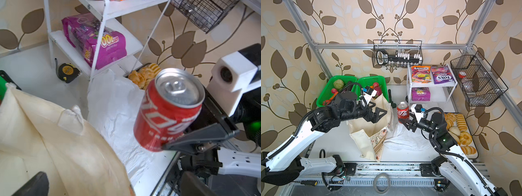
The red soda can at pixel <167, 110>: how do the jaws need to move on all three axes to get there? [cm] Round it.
Approximately 6 cm to the right, 1 cm up and 6 cm forward.
